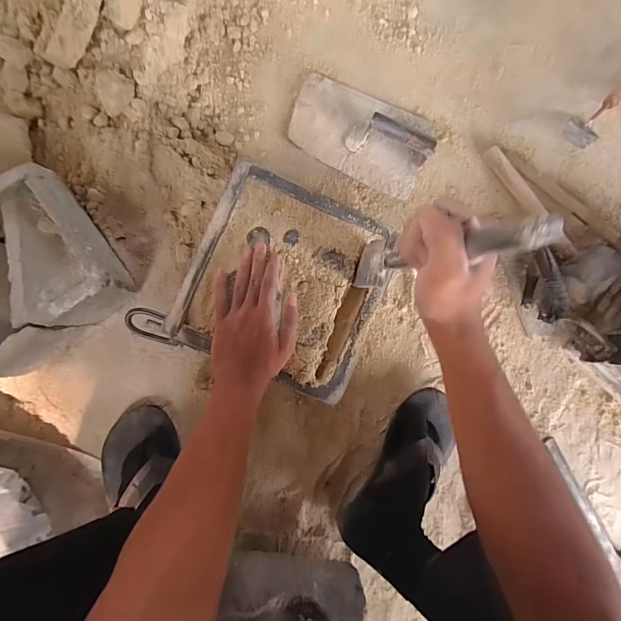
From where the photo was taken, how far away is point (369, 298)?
48.0cm

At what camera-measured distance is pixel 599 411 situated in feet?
2.11

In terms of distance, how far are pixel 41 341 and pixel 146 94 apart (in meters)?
0.37

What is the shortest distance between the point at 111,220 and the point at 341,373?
40.8cm

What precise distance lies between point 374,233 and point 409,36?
404mm

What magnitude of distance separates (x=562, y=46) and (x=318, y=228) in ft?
1.93

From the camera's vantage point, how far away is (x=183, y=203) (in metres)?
0.57

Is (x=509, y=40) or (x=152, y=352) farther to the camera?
(x=509, y=40)

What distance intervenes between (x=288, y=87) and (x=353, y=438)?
0.58 meters

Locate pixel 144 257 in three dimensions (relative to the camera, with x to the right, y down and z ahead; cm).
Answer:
(-25.2, -8.1, 56.5)

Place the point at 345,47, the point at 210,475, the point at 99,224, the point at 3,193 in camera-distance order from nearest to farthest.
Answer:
the point at 210,475
the point at 3,193
the point at 99,224
the point at 345,47

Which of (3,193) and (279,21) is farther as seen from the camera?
(279,21)

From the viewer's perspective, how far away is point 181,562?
22.8 cm

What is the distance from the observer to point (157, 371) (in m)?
0.56

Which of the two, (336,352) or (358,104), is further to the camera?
(358,104)

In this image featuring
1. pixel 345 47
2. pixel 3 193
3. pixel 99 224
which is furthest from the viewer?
pixel 345 47

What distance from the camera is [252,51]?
0.60 meters

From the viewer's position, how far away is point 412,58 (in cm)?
63.0

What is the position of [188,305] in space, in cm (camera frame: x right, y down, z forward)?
(-15.0, -0.6, 45.8)

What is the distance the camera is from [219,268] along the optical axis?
1.512 ft

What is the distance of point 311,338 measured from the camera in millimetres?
472

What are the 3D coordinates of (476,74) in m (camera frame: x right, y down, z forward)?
(0.288, -0.408, 0.644)

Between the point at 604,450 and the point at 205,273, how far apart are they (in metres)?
0.72
